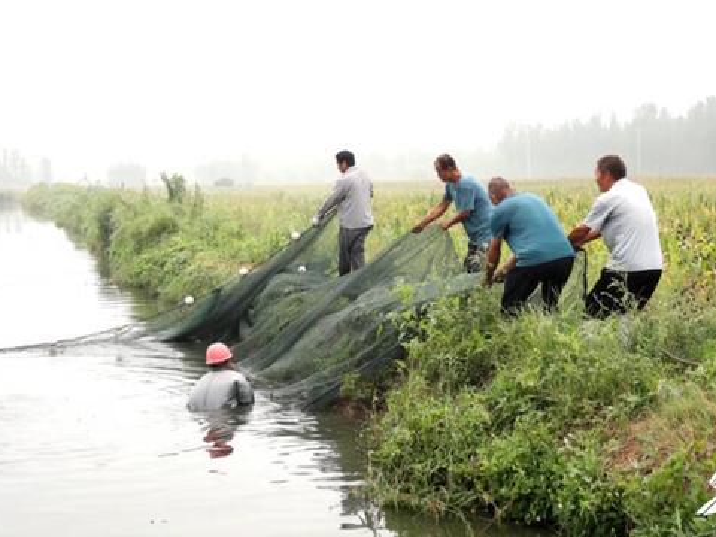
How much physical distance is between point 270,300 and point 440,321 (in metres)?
4.10

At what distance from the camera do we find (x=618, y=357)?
751 cm

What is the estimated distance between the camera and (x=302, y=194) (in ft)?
159

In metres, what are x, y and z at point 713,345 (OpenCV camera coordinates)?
(2.47, 0.53, 7.66)

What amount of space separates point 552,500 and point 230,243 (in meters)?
14.2

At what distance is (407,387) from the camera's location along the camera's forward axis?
8.73m

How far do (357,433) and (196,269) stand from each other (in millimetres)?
9276

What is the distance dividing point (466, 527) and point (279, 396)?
3.77 metres

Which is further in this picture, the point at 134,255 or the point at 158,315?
the point at 134,255

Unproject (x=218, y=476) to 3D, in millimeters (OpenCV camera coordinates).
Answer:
(-1047, 1562, 8320)

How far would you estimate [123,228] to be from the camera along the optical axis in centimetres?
2473

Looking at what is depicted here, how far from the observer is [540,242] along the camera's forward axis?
29.2ft

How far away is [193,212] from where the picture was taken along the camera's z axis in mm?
23925

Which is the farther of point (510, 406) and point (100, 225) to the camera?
point (100, 225)

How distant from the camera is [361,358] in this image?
966 centimetres

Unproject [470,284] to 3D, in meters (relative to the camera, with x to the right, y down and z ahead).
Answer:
(0.96, 0.13, 9.45)

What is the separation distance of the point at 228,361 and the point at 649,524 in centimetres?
546

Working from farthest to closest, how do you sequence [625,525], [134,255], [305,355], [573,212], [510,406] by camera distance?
[134,255]
[573,212]
[305,355]
[510,406]
[625,525]

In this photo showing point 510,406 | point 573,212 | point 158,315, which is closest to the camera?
point 510,406

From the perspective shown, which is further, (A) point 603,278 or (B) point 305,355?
(B) point 305,355

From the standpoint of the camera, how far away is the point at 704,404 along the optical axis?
665 centimetres

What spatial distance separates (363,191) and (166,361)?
3.04 m

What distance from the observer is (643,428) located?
6.81 meters
